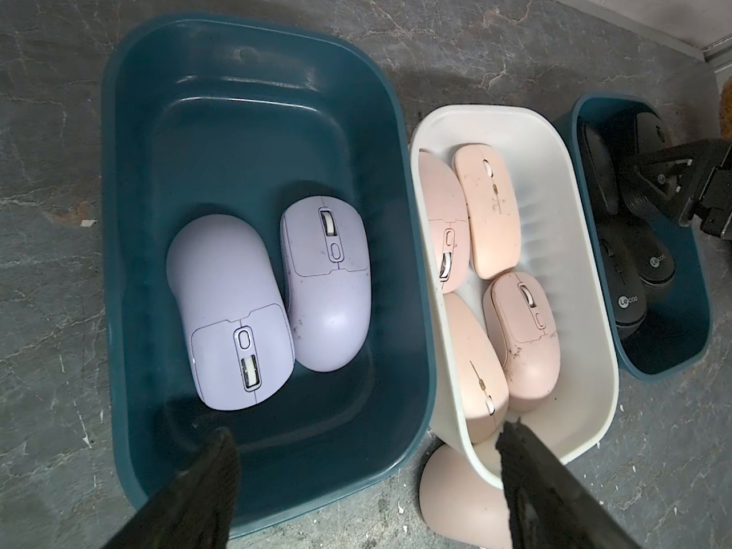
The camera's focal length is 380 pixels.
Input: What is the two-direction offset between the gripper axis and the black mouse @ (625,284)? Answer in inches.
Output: Right 8.6 inches / down 3.7 inches.
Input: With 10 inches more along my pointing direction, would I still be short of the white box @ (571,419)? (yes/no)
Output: No.
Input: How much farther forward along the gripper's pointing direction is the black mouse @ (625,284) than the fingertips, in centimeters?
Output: 21.5 centimeters.
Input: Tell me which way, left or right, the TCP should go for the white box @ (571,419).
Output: Right.
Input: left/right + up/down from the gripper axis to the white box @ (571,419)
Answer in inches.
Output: Right 6.3 inches / down 6.7 inches.
